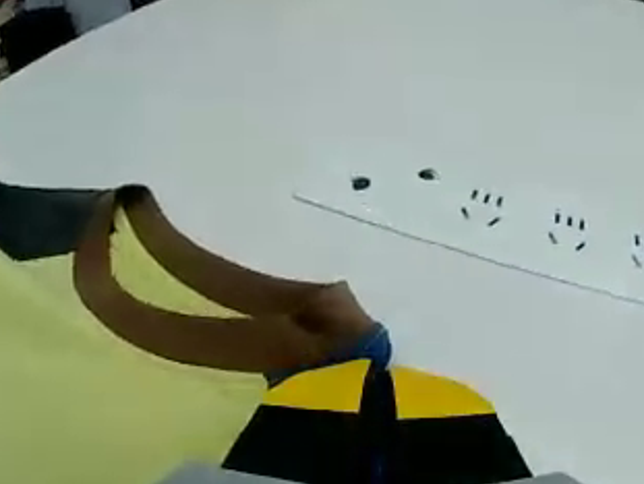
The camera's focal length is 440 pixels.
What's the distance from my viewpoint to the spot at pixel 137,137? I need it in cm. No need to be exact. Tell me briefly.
About 27 cm.
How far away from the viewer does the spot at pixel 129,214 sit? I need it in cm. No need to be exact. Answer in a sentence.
That's 21 cm.
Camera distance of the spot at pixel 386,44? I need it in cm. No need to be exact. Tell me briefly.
35 cm.
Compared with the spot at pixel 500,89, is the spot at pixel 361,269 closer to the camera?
yes
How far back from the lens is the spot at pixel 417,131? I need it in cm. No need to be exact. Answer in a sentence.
Its depth is about 25 cm.
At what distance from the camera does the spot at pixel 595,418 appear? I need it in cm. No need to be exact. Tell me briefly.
Close to 12 cm.
